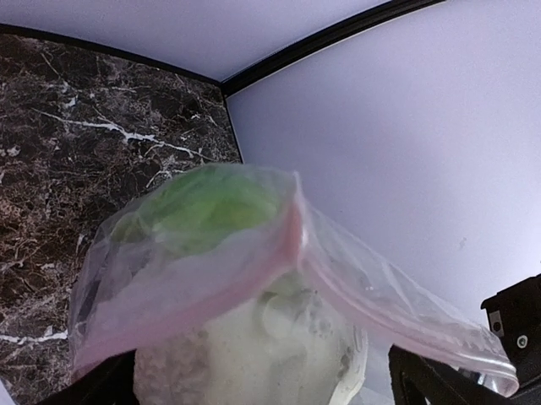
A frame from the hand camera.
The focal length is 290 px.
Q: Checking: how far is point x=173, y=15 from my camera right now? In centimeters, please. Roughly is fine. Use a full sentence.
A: By my estimate, point x=173, y=15 is 38 cm from the camera.
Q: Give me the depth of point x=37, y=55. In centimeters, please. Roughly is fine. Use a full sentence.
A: Measured from the camera, point x=37, y=55 is 26 cm away.
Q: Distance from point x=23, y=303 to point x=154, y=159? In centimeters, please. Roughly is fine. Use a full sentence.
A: A string stretched from point x=154, y=159 to point x=23, y=303 would measure 27 cm.
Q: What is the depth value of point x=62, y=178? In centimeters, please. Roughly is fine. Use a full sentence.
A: The distance from the camera to point x=62, y=178 is 28 cm.
